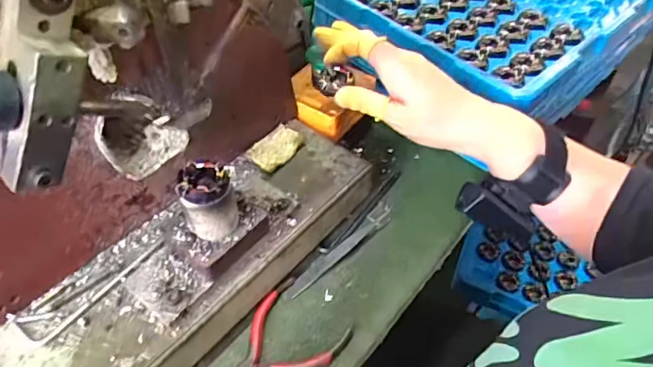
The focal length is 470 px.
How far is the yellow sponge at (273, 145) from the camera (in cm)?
41.6
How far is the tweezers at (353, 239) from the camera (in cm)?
42.1
